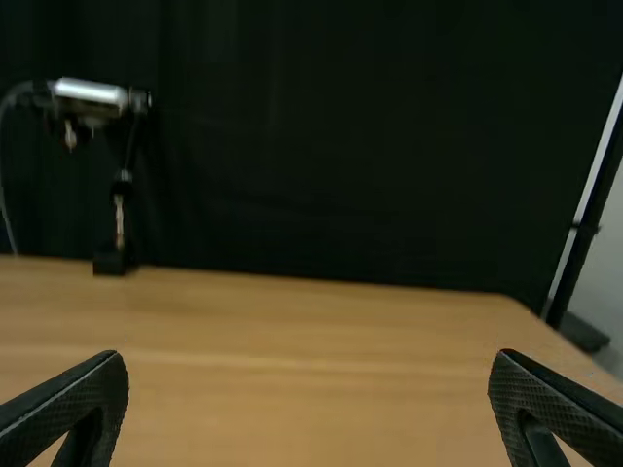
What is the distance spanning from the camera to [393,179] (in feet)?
2.309

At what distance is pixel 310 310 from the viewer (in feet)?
1.841

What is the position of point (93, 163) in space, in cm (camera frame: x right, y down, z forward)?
(-37.3, -12.6, 66.1)

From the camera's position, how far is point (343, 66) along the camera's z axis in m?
0.644

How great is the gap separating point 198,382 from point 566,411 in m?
0.378

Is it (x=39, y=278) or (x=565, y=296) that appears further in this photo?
(x=565, y=296)

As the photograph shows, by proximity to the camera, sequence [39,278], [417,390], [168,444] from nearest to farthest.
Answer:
[168,444] → [417,390] → [39,278]

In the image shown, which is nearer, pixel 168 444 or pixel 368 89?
pixel 168 444

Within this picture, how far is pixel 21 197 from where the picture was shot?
0.669 metres

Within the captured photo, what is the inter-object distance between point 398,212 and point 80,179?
22.99 inches

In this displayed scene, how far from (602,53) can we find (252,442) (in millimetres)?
827

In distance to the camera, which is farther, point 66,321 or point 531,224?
point 531,224

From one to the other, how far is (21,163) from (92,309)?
0.350 m

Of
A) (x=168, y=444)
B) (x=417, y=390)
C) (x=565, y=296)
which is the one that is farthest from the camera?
(x=565, y=296)

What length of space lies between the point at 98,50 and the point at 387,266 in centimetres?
63.9

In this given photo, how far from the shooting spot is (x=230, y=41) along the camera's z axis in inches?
24.57

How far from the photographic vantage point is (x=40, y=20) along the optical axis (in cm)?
60.1

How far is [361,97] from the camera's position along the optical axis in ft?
2.165

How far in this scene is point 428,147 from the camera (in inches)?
27.18

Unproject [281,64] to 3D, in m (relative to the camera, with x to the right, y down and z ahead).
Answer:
(-0.040, -0.290, 0.638)

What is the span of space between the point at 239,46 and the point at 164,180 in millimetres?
268

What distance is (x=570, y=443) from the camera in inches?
2.59

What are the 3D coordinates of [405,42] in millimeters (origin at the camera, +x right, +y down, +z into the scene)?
(170, -329, 639)
